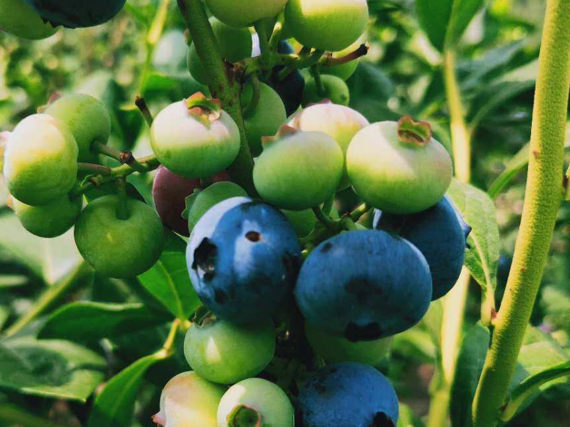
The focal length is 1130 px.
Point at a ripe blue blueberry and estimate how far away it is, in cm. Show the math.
Location: (364, 285)
Edge pixels: (295, 289), (430, 282)
Span in pixels = √((430 − 295)² + (289 − 282)²) = 135 px
Real span ≈ 1.4 cm
Distance = focal length × real span ÷ span in pixels = 1130 × 1.4 ÷ 135 = 11.7 cm
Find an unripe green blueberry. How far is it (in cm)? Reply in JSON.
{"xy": [192, 424], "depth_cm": 13.1}
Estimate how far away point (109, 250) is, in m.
0.135
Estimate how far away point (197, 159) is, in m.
0.124
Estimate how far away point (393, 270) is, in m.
0.118
